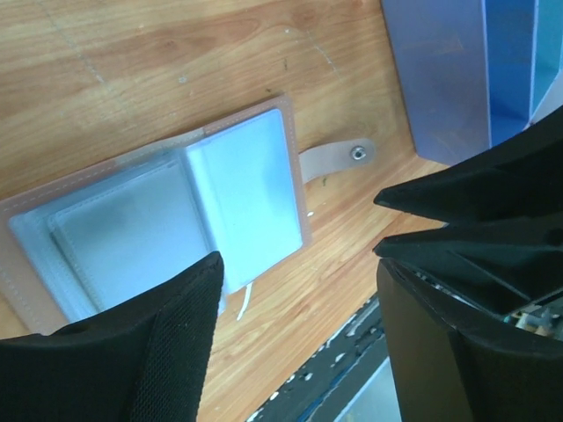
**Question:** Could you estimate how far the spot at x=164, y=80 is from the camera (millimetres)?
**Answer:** roughly 173 mm

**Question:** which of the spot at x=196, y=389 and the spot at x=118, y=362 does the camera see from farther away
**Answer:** the spot at x=196, y=389

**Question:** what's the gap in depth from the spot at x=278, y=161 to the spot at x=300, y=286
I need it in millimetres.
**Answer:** roughly 64 mm

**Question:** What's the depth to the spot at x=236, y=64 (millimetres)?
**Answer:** roughly 195 mm

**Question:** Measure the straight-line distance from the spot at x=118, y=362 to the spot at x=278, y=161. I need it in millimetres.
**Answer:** roughly 171 mm

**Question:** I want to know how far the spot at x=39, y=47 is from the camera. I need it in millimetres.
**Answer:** roughly 139 mm

